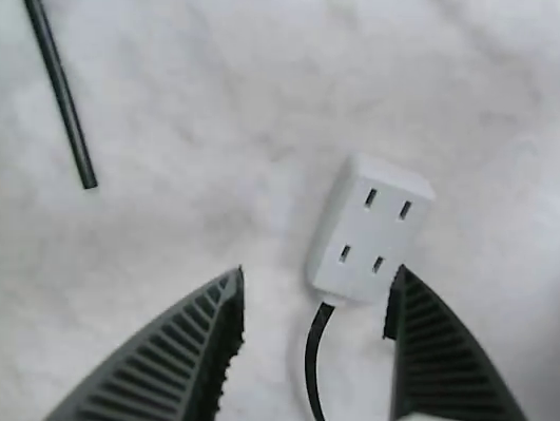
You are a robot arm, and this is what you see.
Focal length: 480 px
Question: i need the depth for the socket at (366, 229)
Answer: 15.6cm

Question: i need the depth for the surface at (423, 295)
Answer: 11.3cm

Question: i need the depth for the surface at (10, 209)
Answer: 17.9cm

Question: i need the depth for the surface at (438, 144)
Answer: 16.6cm

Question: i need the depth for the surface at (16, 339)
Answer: 20.2cm

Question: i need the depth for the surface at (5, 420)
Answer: 21.8cm

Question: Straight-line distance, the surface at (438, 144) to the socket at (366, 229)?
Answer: 4.1cm

